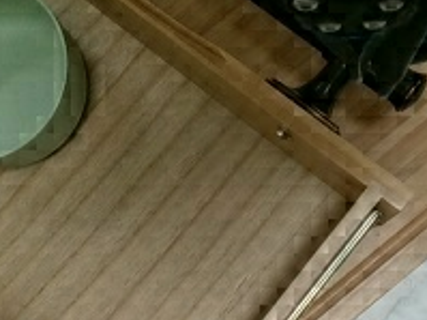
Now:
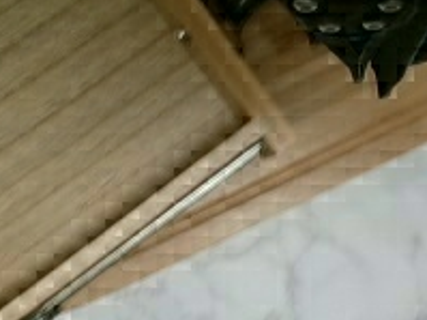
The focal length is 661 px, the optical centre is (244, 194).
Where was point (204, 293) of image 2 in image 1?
out of view
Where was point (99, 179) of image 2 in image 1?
[233, 284]
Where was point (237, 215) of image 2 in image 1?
[370, 285]
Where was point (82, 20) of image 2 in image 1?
[184, 148]
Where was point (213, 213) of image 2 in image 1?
[346, 290]
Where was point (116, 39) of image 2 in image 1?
[217, 156]
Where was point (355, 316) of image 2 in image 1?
out of view
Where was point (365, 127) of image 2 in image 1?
out of view
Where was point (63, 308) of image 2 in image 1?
out of view
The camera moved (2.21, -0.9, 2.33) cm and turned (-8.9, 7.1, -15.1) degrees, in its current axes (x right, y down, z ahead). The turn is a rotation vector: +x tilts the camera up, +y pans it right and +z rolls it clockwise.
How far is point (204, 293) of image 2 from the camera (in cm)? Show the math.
Same point in image 1: out of view, so can't triangulate
Estimated depth ≈ 42.2 cm
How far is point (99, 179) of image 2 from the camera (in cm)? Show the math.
Same point in image 1: (233, 284)
Lens distortion: small
Corrected for the turn = (233, 284) rotated by (8.9, -7.1, 15.1) degrees = (142, 165)
Parallax in x = 142 - 99 = 43 px
Pixels from centre = 142 - 244 = -102 px
Depth = (focal length · move right - pixels from centre · move ahead) / parallax = (661 · 2.21 - (-102) · 2.33) / 43 = (1460.81 - (-237.66)) / 43 = 1698.47 / 43 = 39.5 cm
